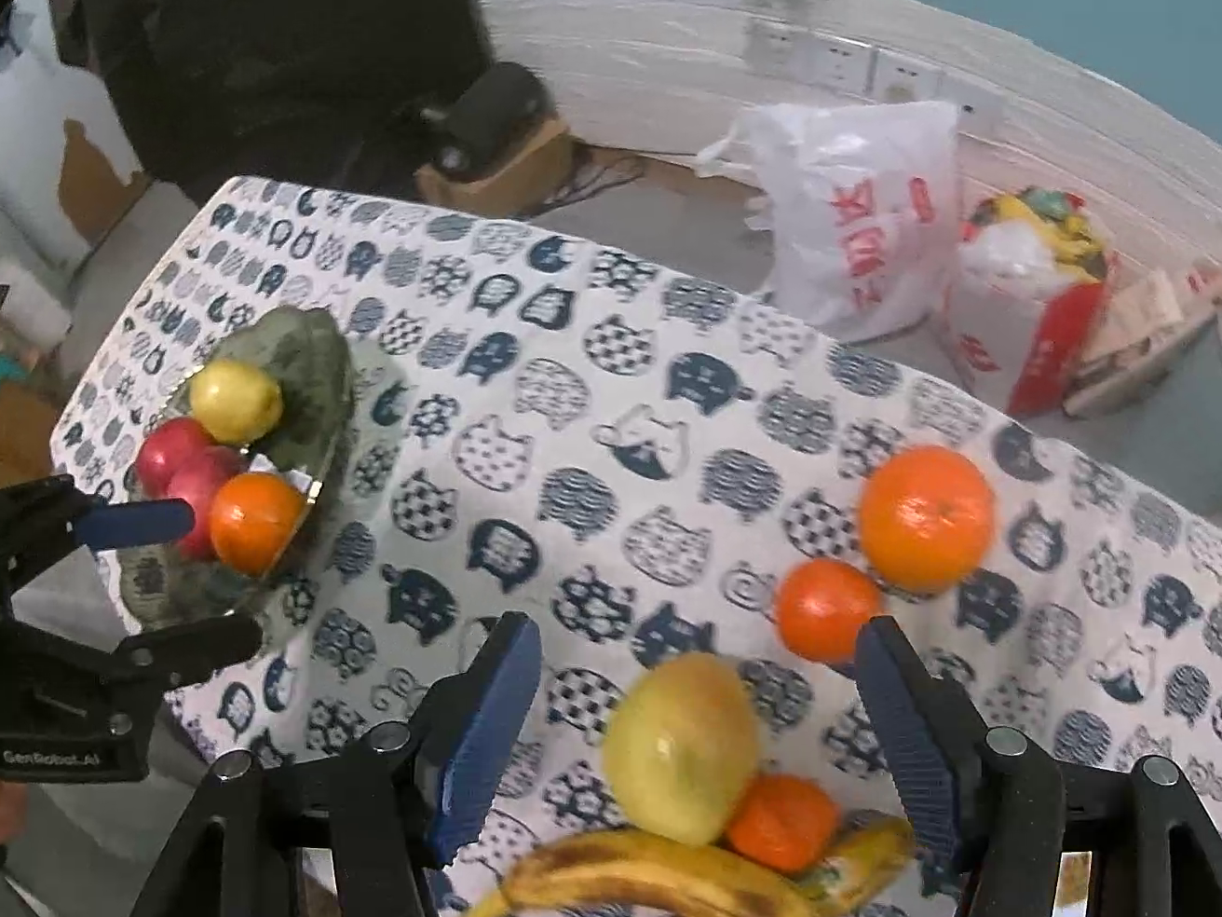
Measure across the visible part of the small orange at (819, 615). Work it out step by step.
Actual span ≈ 4.6 cm
Endpoints: (795, 653), (852, 565)
Span in the image = √((852 - 795)² + (653 - 565)²) = 105 px
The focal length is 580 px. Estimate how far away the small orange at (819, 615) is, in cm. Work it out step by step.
Distance = focal length × actual span / span in the image = 580 × 4.6 / 105 = 25.4 cm
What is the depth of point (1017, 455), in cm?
27.2
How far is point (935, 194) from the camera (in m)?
0.58
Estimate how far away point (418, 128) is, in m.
0.73
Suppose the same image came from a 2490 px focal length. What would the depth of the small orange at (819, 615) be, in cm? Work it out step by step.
Distance = focal length × actual span / span in the image = 2490 × 4.6 / 105 = 109.1 cm
